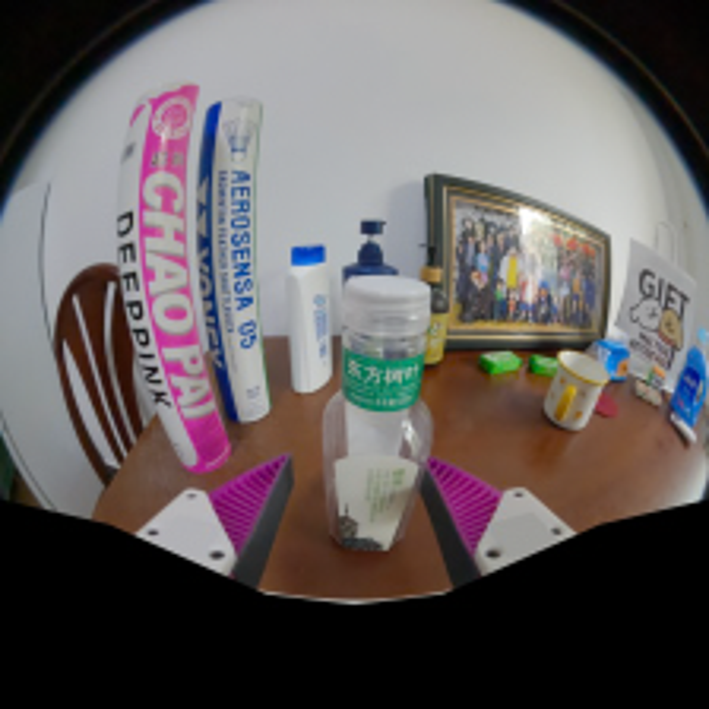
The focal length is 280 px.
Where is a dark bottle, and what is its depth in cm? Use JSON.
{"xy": [371, 245], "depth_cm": 36.9}
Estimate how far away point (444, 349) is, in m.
0.52
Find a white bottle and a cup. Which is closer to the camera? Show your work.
White bottle: pixel (311, 321), depth ~ 35.0 cm
Cup: pixel (574, 387), depth ~ 26.7 cm
Comparison: 26.7 < 35.0
Closer: cup
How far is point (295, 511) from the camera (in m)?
0.22
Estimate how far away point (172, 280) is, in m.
0.17
